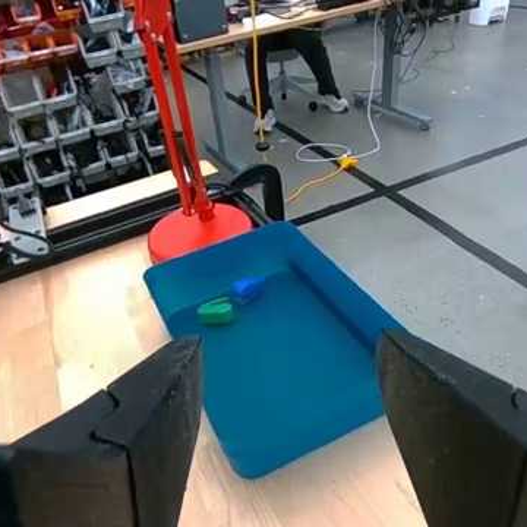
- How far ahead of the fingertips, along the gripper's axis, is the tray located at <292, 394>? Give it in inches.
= 11
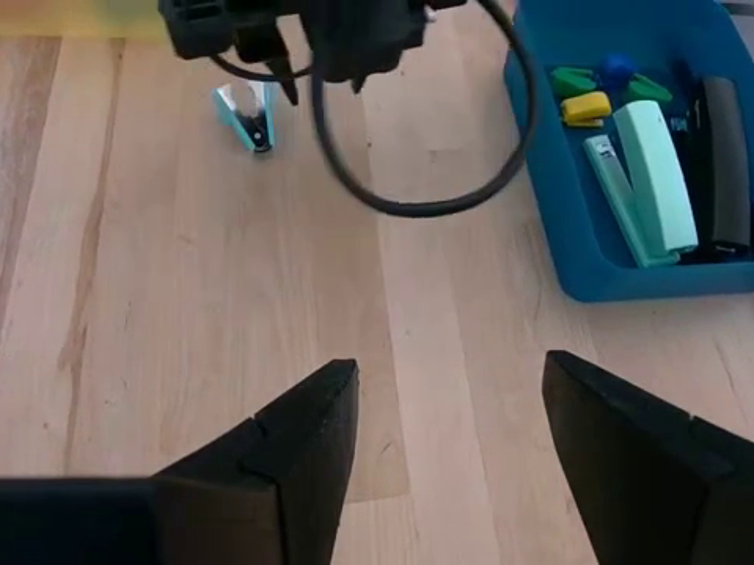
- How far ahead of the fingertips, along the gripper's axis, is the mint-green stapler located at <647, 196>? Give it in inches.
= 11
